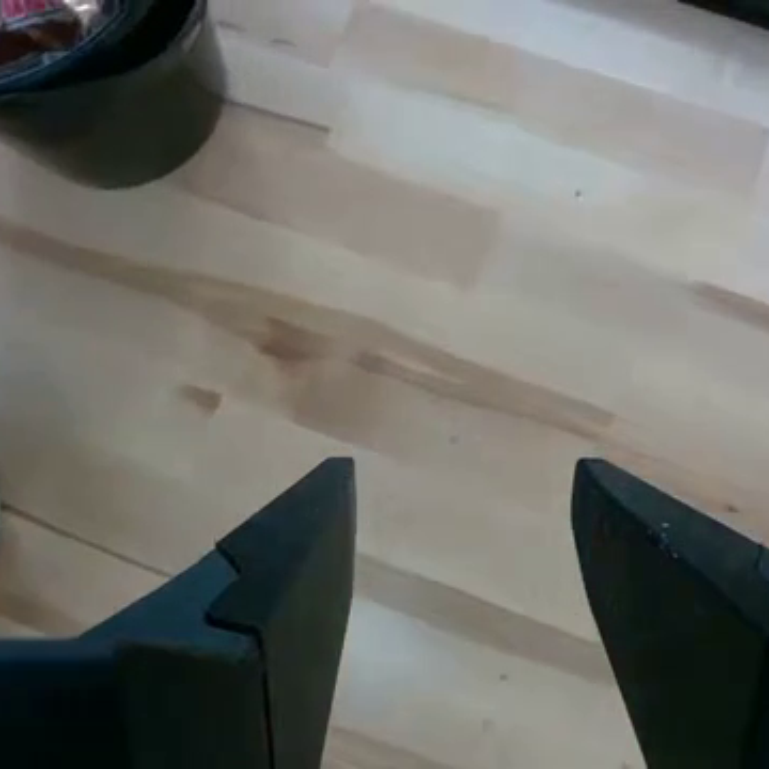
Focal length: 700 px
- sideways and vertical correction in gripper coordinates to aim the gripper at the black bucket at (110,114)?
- 13.3 centimeters left and 5.8 centimeters up
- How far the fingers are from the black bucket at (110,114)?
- 24.7 centimeters
